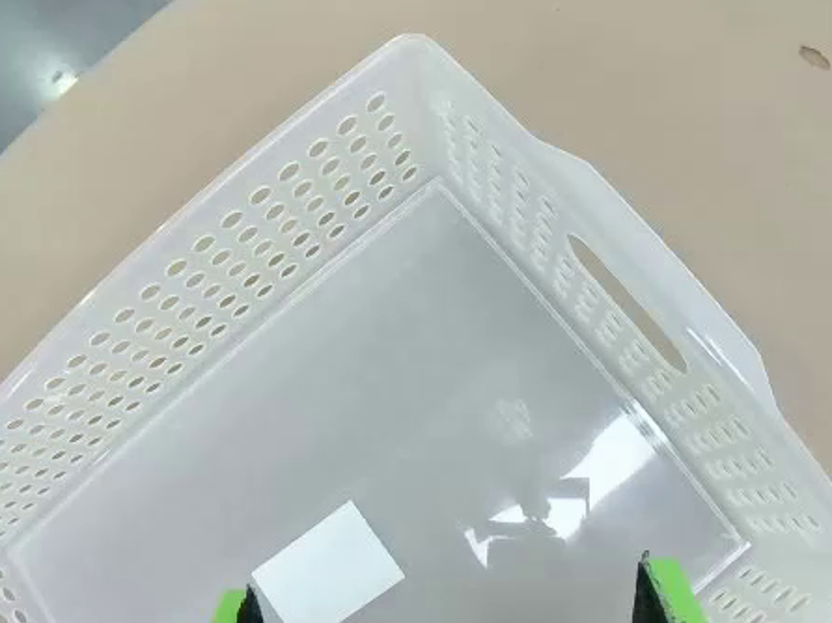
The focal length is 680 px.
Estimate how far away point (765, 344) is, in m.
0.245
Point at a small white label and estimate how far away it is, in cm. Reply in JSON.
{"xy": [336, 566], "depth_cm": 23.8}
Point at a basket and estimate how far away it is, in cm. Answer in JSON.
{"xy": [407, 387], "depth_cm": 24.8}
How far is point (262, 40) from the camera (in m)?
0.282
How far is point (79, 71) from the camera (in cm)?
128.4
